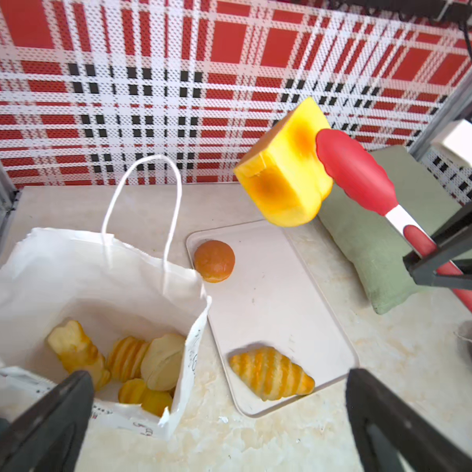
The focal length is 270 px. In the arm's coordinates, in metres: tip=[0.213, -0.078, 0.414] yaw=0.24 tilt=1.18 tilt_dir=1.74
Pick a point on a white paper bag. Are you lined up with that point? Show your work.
White paper bag: at (70, 274)
Where the gripper would land if lowered straight down: (173, 452)
Offset right in the image ≈ -0.161 m
Offset up in the image ≈ 0.167 m
Image right, in the arm's axes = (cos(yaw), sin(yaw)) = (cos(0.24), sin(0.24)) = (0.971, 0.238)
Image up, in the arm's axes = (-sin(yaw), cos(yaw)) = (-0.238, 0.971)
Move = offset right × image right + offset up × image up = -0.161 × (0.971, 0.238) + 0.167 × (-0.238, 0.971) = (-0.196, 0.124) m
New position = tip + move = (0.213, -0.078) + (-0.196, 0.124) = (0.017, 0.046) m
Length of the move = √((-0.196)² + 0.124²) = 0.232 m
Lined up (within 0.02 m)? 0.232 ≥ 0.02, so no
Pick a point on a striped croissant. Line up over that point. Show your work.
Striped croissant: at (277, 379)
Where the gripper would land if lowered straight down: (173, 452)
Offset right in the image ≈ 0.161 m
Offset up in the image ≈ 0.088 m
Image right, in the arm's axes = (cos(yaw), sin(yaw)) = (cos(0.24), sin(0.24)) = (0.971, 0.238)
Image up, in the arm's axes = (-sin(yaw), cos(yaw)) = (-0.238, 0.971)
Move = offset right × image right + offset up × image up = 0.161 × (0.971, 0.238) + 0.088 × (-0.238, 0.971) = (0.135, 0.124) m
New position = tip + move = (0.213, -0.078) + (0.135, 0.124) = (0.348, 0.046) m
Length of the move = √(0.135² + 0.124²) = 0.183 m
Lined up before moving (within 0.02 m)? 0.183 ≥ 0.02, so no
